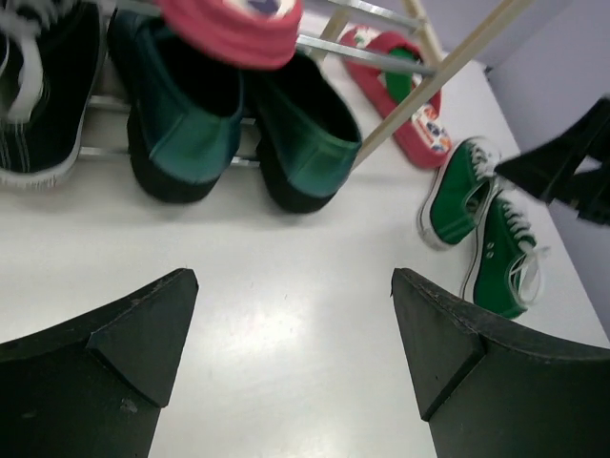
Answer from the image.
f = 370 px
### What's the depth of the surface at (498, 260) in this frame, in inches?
approximately 19.4 inches

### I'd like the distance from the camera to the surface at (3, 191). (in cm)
approximately 30.3 centimeters

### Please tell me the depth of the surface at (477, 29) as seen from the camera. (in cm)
approximately 29.5 centimeters

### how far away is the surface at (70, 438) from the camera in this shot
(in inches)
approximately 2.9 inches

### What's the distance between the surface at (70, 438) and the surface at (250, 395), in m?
approximately 0.280 meters

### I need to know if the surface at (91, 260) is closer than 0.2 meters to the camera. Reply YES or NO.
NO

